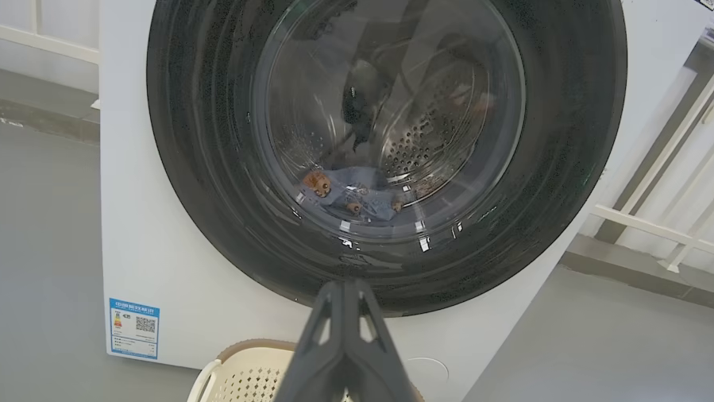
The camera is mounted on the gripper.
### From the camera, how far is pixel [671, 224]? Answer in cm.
Maybe 120.8 cm.

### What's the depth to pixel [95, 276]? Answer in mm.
About 682 mm.

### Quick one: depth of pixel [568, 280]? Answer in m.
Its depth is about 1.239 m.

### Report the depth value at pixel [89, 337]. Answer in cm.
It's roughly 57.1 cm from the lens.

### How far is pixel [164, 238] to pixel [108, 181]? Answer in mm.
Roughly 86 mm.

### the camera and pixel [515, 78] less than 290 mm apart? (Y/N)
N

